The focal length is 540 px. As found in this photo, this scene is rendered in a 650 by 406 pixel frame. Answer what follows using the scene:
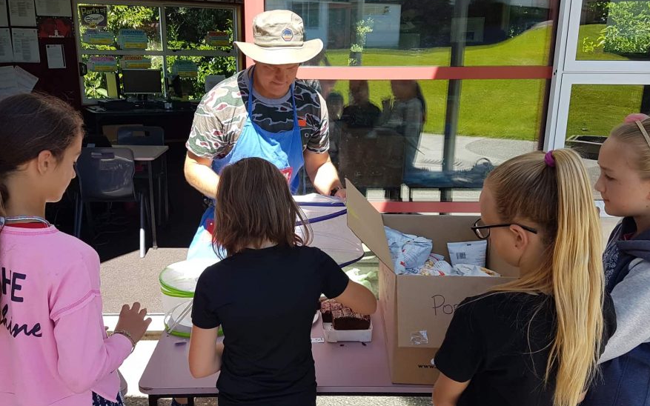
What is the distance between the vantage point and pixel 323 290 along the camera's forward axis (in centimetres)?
131

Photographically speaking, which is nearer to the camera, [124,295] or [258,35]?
[258,35]

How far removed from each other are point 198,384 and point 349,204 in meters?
0.65

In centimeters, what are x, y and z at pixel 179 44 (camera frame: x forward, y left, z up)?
(835, 227, 248)

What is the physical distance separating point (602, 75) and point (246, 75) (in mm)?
1966

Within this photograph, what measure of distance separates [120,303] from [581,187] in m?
3.08

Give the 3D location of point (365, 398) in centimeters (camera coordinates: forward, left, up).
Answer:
(266, -20, -97)

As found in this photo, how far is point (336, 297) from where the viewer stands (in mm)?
1349

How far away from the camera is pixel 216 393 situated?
143cm

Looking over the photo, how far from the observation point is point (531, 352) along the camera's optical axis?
108cm

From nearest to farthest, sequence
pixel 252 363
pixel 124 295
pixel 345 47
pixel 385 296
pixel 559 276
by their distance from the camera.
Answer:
1. pixel 559 276
2. pixel 252 363
3. pixel 385 296
4. pixel 345 47
5. pixel 124 295

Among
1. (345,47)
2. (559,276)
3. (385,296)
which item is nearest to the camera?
(559,276)

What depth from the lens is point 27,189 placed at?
1.18m

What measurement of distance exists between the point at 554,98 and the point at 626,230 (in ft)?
5.40

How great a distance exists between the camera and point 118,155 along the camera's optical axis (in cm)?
419

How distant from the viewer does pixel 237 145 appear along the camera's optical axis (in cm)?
211

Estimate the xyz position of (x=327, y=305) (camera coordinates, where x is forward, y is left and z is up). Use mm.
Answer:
(1789, -7, -342)

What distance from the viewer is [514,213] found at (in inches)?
45.3

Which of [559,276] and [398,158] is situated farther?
[398,158]

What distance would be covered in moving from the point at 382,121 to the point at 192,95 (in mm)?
6293

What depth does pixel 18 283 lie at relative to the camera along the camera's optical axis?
1.12m

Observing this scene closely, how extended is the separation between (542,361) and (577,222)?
11.3 inches

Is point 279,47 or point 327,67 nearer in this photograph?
point 279,47
